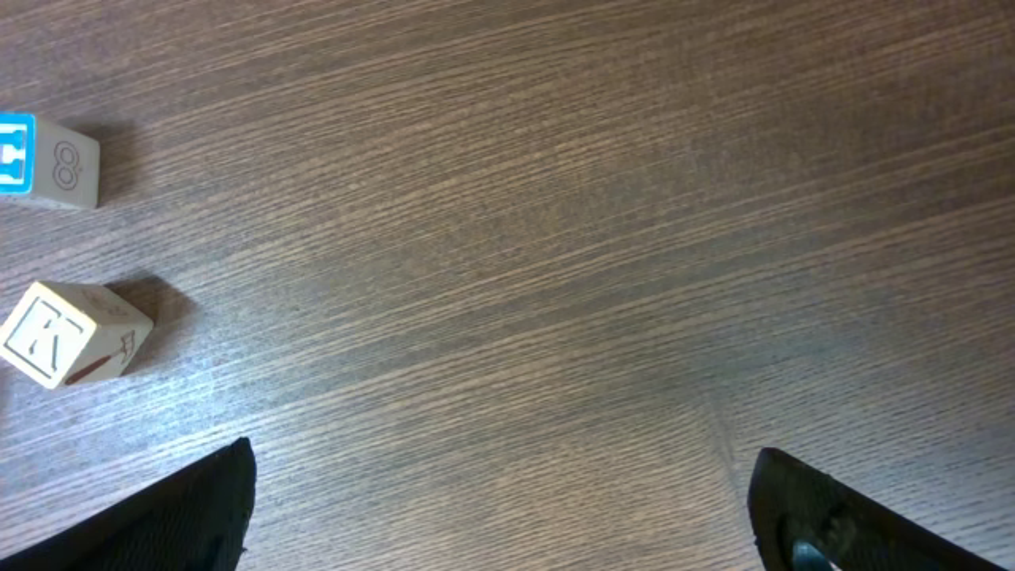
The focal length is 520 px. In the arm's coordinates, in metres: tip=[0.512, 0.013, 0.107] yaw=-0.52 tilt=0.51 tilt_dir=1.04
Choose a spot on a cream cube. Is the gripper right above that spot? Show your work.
Cream cube: at (75, 332)
Where the gripper would land: (503, 390)
Gap right in the image ≈ -0.155 m
Gap up in the image ≈ 0.024 m
Image right, in the arm's axes = (cos(yaw), sin(yaw)) = (cos(-0.52), sin(-0.52)) = (0.868, -0.497)
Image up, in the arm's axes = (-sin(yaw), cos(yaw)) = (0.497, 0.868)
Move = gap right · image right + gap up · image up = -0.155 · (0.868, -0.497) + 0.024 · (0.497, 0.868) = (-0.123, 0.098) m
Target = tip + move = (0.512, 0.013) + (-0.123, 0.098) = (0.389, 0.111) m
Distance to move = √((-0.123)² + 0.098²) = 0.157 m
Lined up (within 0.02 m)? 0.157 ≥ 0.02, so no
